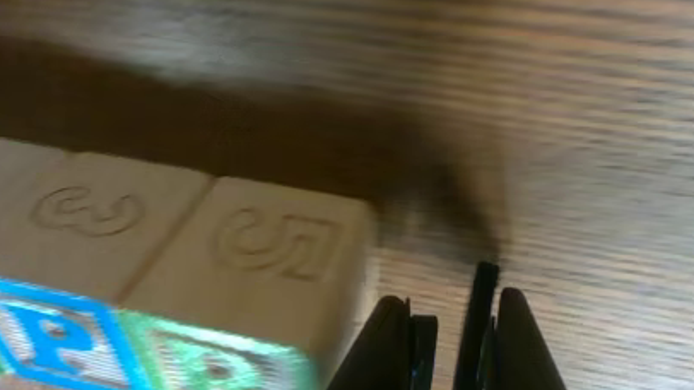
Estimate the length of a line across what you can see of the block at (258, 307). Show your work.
Real size ≈ 3.2 cm
Endpoints: (140, 284), (351, 326)
Size in the image = √((351 - 140)² + (326 - 284)²) = 215 px
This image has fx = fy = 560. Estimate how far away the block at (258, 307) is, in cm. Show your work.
Depth = focal length × real size / size in the image = 560 × 3.2 / 215 = 8.3 cm
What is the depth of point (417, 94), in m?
0.084
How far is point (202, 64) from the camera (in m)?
0.090
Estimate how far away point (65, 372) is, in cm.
9.4
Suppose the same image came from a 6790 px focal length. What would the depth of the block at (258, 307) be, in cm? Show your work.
Depth = focal length × real size / size in the image = 6790 × 3.2 / 215 = 101.1 cm
